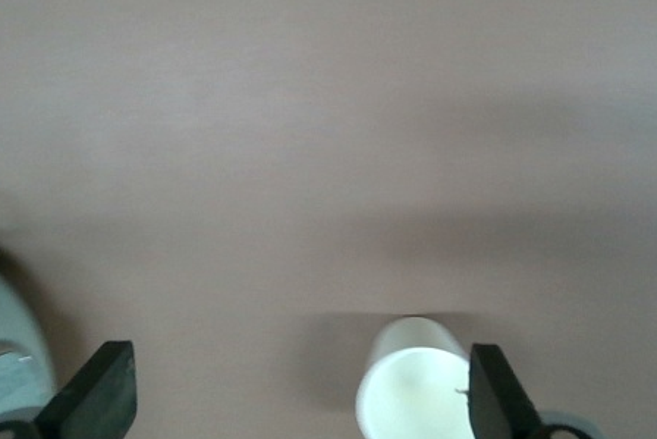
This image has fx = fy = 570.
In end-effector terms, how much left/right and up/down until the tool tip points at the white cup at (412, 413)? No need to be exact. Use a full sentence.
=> The alignment correction needed for the white cup at (412, 413) in the gripper frame is 6 centimeters to the right and 11 centimeters down.
